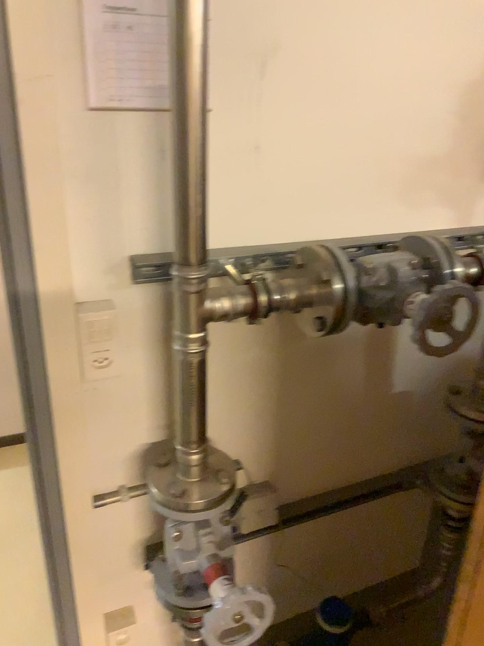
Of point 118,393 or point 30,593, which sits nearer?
point 118,393

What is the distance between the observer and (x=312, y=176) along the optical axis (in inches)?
42.6

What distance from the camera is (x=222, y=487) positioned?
37.7 inches

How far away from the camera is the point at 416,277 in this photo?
94cm

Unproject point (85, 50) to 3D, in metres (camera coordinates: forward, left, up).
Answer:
(0.84, 0.24, 0.41)

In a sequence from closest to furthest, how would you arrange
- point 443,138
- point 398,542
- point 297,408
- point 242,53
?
point 242,53
point 443,138
point 297,408
point 398,542

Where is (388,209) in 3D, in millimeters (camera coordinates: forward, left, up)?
(1188, -325, 235)

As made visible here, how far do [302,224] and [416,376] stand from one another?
584 mm

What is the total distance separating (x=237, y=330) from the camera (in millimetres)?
1138

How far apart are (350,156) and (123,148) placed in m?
0.46

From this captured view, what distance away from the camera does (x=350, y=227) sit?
1.16m

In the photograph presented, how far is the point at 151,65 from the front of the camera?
88 centimetres

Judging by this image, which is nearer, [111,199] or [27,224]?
[27,224]

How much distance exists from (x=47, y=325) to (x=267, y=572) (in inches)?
37.4

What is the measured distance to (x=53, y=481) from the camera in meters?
1.07

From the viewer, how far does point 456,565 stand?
138 centimetres

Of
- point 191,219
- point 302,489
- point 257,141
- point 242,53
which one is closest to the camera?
point 191,219

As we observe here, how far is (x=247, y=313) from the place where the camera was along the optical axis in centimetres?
88

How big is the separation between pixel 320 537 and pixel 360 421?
380mm

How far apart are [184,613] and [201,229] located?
29.1 inches

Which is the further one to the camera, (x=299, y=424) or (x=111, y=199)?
(x=299, y=424)

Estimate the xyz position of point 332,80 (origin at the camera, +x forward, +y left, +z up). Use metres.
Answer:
(1.02, -0.17, 0.45)

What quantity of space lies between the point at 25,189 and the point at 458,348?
44.4 inches
